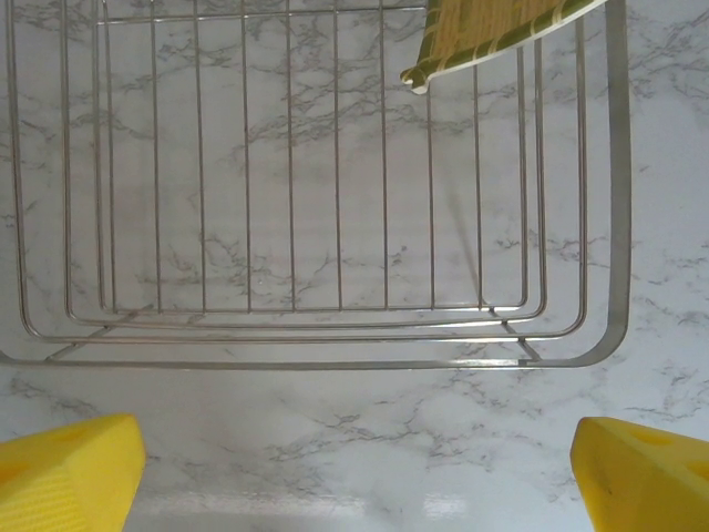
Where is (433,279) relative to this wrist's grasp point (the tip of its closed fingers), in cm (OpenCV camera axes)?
(5.5, -2.9, 21.1)

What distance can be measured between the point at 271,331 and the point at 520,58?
25.8 centimetres

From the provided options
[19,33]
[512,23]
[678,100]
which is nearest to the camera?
[512,23]

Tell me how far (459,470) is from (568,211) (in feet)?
0.645

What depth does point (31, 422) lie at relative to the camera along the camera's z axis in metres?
0.320

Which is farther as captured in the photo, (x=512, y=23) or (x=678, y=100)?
(x=678, y=100)

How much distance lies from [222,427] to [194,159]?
0.637ft

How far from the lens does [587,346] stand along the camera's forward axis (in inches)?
11.83

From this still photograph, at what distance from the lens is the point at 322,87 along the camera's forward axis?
1.007 feet

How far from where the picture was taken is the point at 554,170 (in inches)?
11.81

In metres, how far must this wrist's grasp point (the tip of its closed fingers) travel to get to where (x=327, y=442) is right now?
0.234

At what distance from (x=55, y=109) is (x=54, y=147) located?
2.8 centimetres

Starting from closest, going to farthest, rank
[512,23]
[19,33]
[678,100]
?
[512,23] < [678,100] < [19,33]

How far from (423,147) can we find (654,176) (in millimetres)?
159

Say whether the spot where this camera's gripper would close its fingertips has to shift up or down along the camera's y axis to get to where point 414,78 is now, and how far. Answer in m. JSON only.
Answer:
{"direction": "up", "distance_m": 0.150}

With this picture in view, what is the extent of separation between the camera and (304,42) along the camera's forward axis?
30.7cm

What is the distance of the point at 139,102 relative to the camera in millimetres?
314

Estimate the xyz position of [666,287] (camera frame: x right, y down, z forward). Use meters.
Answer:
(0.215, 0.012, 0.298)

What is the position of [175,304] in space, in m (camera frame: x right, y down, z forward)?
(-0.129, 0.025, 0.314)

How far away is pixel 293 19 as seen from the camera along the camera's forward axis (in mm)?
308

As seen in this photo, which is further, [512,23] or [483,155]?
[483,155]

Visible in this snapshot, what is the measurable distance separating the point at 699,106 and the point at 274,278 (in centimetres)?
31.6

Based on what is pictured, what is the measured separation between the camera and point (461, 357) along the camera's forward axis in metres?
0.305

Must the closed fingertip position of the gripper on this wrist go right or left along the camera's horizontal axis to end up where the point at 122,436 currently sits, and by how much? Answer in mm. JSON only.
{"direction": "left", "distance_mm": 47}

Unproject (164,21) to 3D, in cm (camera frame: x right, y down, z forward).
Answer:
(-13.7, -17.9, 31.2)

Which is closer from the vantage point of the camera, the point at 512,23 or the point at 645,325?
the point at 512,23

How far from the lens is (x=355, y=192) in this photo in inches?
12.08
